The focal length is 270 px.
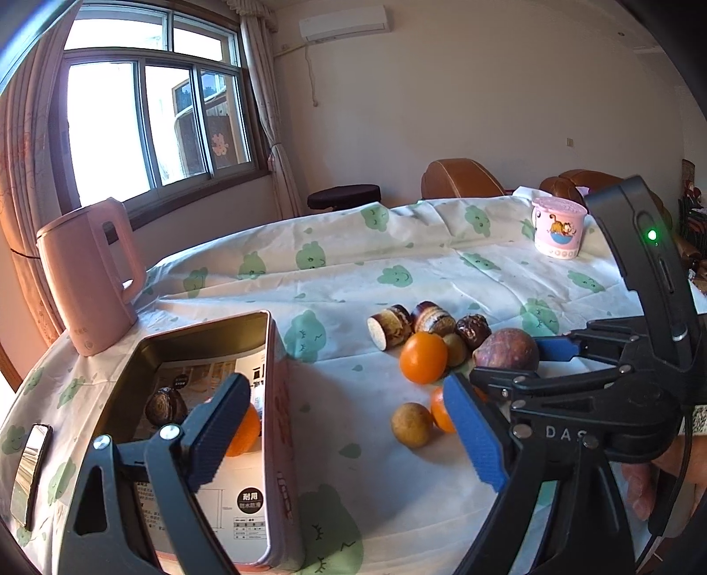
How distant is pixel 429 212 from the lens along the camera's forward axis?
1.357 feet

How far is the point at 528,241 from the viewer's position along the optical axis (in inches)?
15.35

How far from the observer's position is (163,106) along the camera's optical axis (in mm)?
1016

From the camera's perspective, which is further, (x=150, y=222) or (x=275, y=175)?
(x=275, y=175)

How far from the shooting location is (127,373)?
17.7 cm

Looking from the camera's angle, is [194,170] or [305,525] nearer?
[305,525]

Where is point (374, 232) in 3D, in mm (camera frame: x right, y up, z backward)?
(44, 107, -402)

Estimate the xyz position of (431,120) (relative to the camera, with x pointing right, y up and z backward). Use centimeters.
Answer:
(74.8, 158.9, -189.1)

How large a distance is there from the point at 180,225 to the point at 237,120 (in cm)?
122.1

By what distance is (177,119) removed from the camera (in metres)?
1.17

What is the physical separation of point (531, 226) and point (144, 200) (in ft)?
5.04

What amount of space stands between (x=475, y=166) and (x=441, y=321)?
1.40 meters

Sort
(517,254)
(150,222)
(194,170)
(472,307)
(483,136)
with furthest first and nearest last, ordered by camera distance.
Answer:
(483,136) → (194,170) → (150,222) → (517,254) → (472,307)

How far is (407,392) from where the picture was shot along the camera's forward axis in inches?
7.39

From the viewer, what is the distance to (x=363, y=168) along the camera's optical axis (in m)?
2.25

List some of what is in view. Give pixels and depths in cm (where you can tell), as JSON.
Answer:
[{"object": "pink tin", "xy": [271, 398], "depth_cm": 15.3}, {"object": "dark fruit", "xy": [165, 405], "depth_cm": 16.8}, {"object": "pink cartoon cup", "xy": [557, 230], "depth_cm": 31.0}, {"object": "dark stool", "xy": [345, 197], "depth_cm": 192.1}, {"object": "pink kettle", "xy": [84, 283]}, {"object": "phone", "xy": [29, 473]}]

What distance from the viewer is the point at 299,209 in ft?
7.51

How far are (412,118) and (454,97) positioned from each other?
1.478ft
